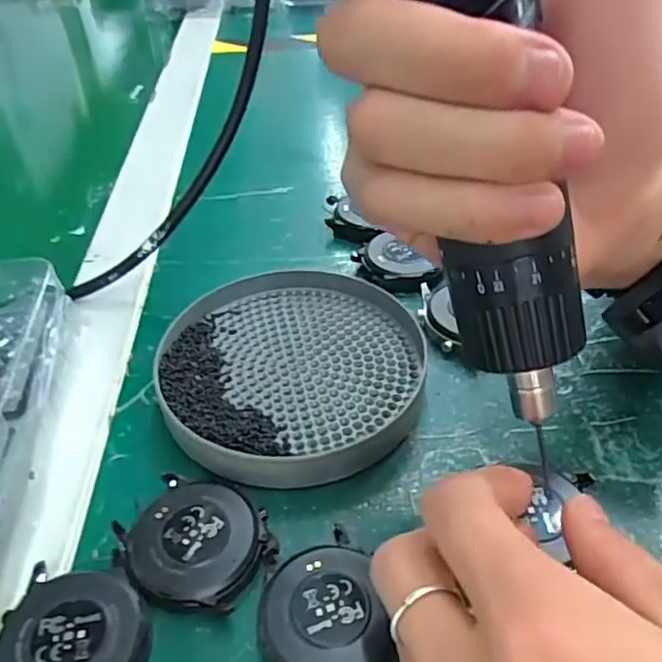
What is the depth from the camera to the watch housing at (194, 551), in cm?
21.9
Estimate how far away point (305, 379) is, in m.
0.269
